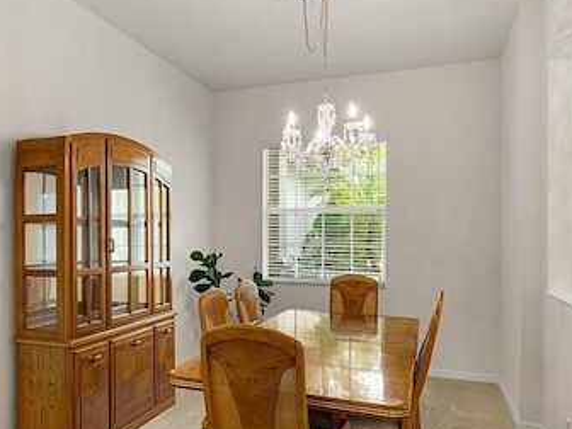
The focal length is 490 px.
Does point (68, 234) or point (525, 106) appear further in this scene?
point (525, 106)

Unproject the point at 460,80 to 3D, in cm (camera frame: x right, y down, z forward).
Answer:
(162, -127, 512)

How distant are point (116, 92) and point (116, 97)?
1.6 inches

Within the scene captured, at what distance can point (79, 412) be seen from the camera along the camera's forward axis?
2657mm

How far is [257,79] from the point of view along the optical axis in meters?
5.33

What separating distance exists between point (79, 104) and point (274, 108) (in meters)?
2.53

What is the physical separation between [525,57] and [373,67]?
1.52m

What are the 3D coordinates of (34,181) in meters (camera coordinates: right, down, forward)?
(-1.52, -0.20, 2.80)

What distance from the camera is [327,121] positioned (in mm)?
3036

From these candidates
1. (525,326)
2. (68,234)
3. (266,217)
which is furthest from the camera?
(266,217)

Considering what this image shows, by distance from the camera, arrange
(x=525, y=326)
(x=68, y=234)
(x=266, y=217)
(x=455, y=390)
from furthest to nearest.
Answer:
(x=266, y=217) → (x=455, y=390) → (x=525, y=326) → (x=68, y=234)

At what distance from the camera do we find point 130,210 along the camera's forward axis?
10.9 ft

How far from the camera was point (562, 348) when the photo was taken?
3.16 m

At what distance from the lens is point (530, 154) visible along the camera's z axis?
12.5 feet

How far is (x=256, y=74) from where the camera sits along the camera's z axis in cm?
515

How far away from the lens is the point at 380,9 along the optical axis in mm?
3809

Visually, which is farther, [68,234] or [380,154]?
[380,154]

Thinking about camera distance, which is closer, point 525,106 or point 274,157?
point 525,106

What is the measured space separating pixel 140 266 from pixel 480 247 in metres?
3.26

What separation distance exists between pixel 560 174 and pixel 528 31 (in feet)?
3.53

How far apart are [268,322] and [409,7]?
97.4 inches

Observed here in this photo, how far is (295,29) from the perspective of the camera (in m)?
4.07

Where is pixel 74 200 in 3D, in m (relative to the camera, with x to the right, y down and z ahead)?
(-1.25, -0.09, 2.75)
